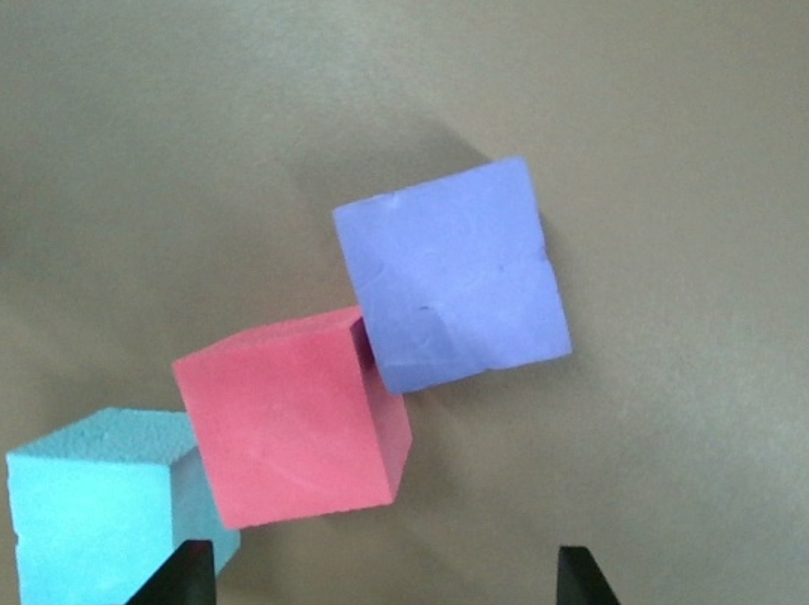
In top-left-origin pixel coordinates, would checking whether the y of the pink block at (303,432) is below the y of the light blue block at (451,273) numerically return true? Answer in JSON. -> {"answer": "no"}
Cropping slivers off the image's lower edge, which object is lost sooner, the light blue block at (451,273) or the pink block at (303,432)? Answer in JSON. -> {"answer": "the pink block"}
